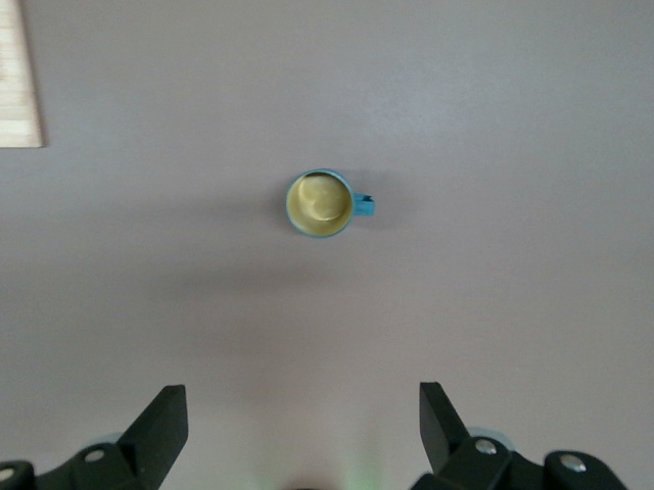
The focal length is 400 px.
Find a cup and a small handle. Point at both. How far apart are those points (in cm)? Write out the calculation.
Cup: at (323, 203), depth ≈ 55.5 cm
Small handle: at (364, 204), depth ≈ 52.3 cm
Difference in the image plane ≈ 5.5 cm
Depth difference = 55.5 − 52.3 = 3.2 cm
Straight-line distance = √(difference in the image plane² + depth difference²) = √(5.5² + 3.2²) = 6.4 cm
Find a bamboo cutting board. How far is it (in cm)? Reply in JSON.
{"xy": [18, 117], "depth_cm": 54.0}
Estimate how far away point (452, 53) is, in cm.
50.6
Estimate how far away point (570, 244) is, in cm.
55.7
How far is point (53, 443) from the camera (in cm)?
67.8
